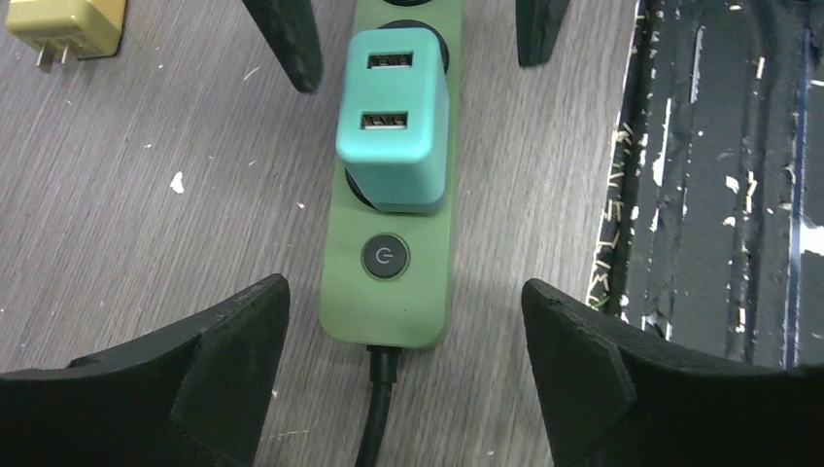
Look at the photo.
Prompt: How far ahead of the fingertips, along the gripper's axis, is the yellow plug at (67, 28)? I need it in metres. Format: JSON
Response: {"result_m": 0.122}

Prompt: How far is the round black button at (385, 250) displaced sideways from the gripper fingers? I need it in metres. Format: JSON Use signs: + is right.
Response: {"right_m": -0.007}

Prompt: Tell me which way, left or right, the TCP should go for the yellow plug at (67, 28). Format: JSON
Response: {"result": "left"}

Prompt: 0.029 m forward along the gripper axis — would that still leave it short of the teal USB charger plug at (393, 124)? Format: JSON
Response: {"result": false}

Prompt: Tell me how much farther the gripper must advance to line up with the round black button at (385, 250). I need it in metres. Format: JSON
Response: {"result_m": 0.008}

